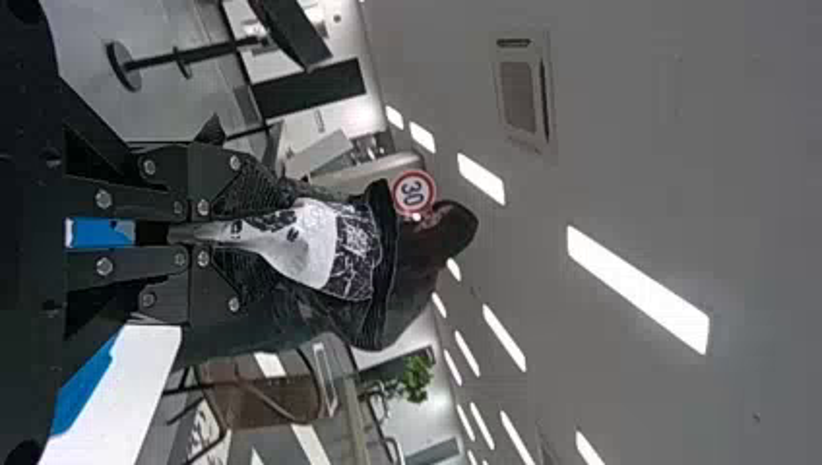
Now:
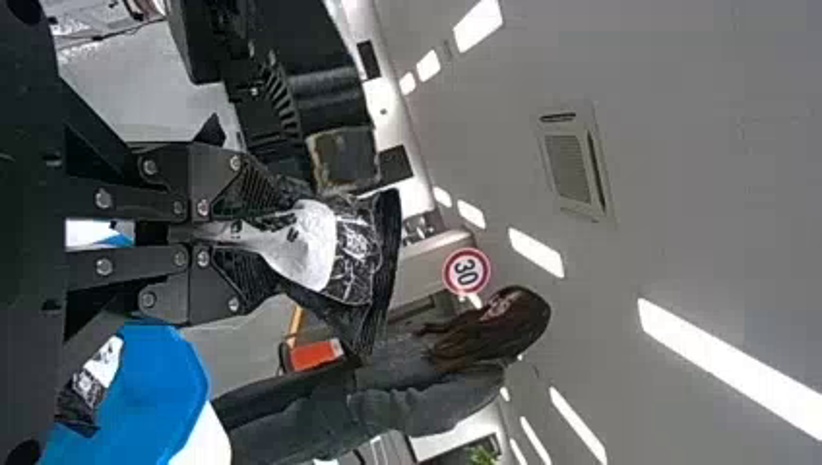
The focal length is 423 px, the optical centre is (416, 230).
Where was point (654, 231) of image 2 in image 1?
[589, 164]
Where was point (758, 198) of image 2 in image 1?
[680, 139]
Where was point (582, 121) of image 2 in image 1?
[536, 49]
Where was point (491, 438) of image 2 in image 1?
[427, 350]
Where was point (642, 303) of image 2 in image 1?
[570, 230]
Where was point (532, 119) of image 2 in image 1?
[490, 43]
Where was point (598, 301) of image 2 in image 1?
[532, 227]
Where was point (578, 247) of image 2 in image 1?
[521, 176]
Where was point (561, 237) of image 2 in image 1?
[505, 165]
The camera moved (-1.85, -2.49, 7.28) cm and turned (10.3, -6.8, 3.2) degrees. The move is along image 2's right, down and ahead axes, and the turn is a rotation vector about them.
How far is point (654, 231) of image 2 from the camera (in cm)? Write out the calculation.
Match in image 1: (589, 164)
Lens distortion: small
Corrected for the turn = (589, 164) rotated by (-10.3, 6.8, -3.2) degrees = (646, 228)
Parallax in x = 646 - 654 = -8 px, too small to triangulate
Depth ≈ 264.0 cm
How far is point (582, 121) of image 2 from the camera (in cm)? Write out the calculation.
Match in image 1: (536, 49)
Lens distortion: small
Corrected for the turn = (536, 49) rotated by (-10.3, 6.8, -3.2) degrees = (575, 121)
Parallax in x = 575 - 582 = -7 px, too small to triangulate
Depth ≈ 295.4 cm
